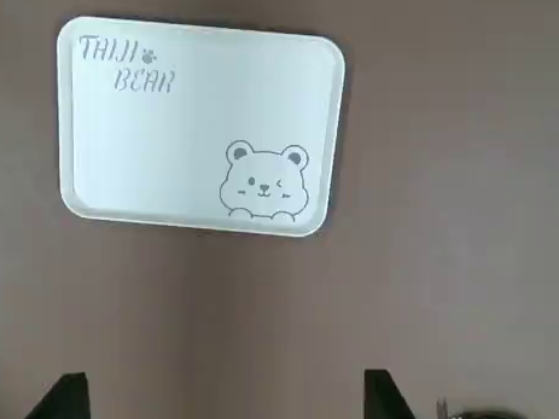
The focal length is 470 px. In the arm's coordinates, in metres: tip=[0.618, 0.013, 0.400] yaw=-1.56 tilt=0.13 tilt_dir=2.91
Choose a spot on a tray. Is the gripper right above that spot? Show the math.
Tray: at (201, 126)
Where the gripper would land: (260, 174)
Offset right in the picture ≈ -0.066 m
Offset up in the picture ≈ 0.056 m
Picture right, in the arm's axes = (cos(yaw), sin(yaw)) = (cos(-1.56), sin(-1.56)) = (0.011, -1.000)
Picture up, in the arm's axes = (-sin(yaw), cos(yaw)) = (1.000, 0.011)
Move = offset right · picture right + offset up · picture up = -0.066 · (0.011, -1.000) + 0.056 · (1.000, 0.011) = (0.055, 0.067) m
Target = tip + move = (0.618, 0.013) + (0.055, 0.067) = (0.673, 0.080) m
Length of the move = √(0.055² + 0.067²) = 0.087 m
Lined up (within 0.02 m)? 0.087 ≥ 0.02, so no
